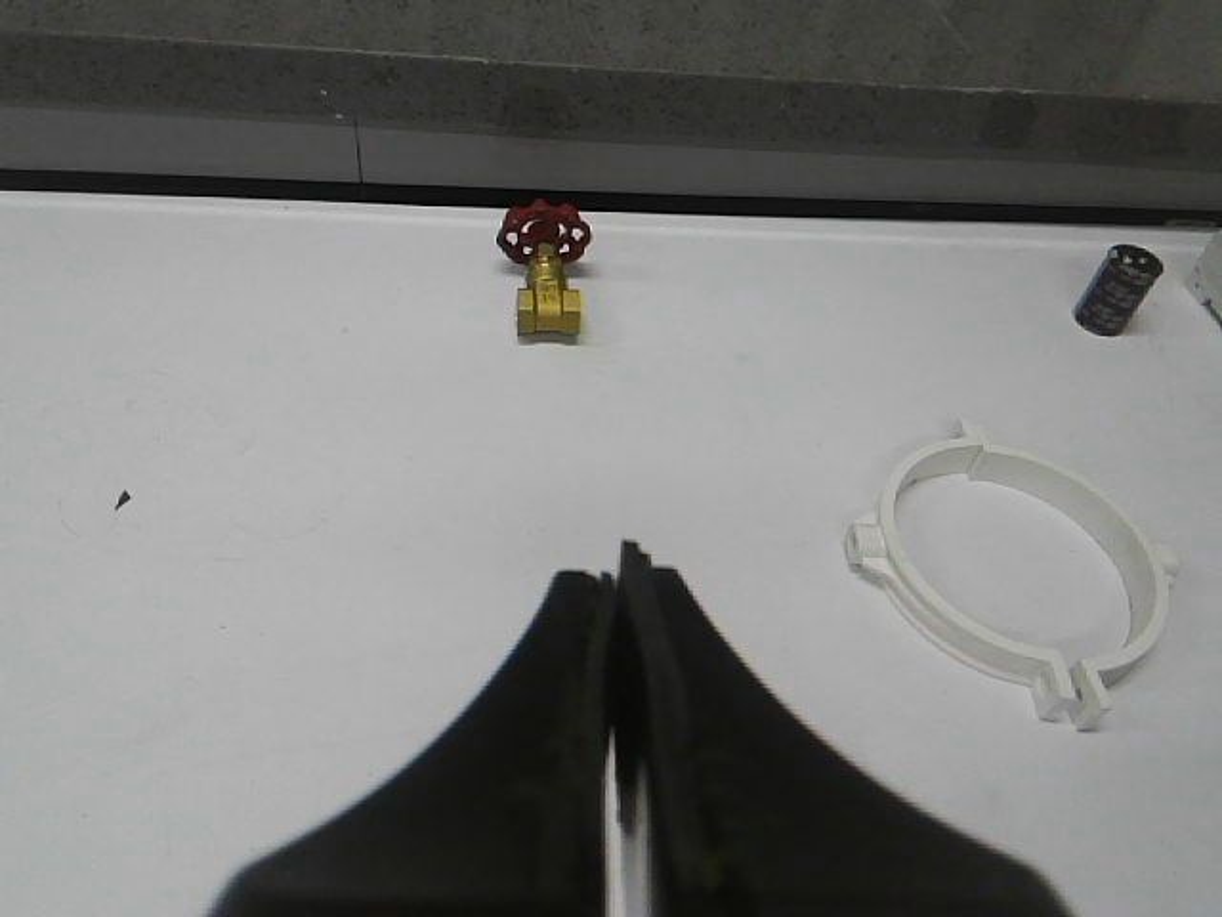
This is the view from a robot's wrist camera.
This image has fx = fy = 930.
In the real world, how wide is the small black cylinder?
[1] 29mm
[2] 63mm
1
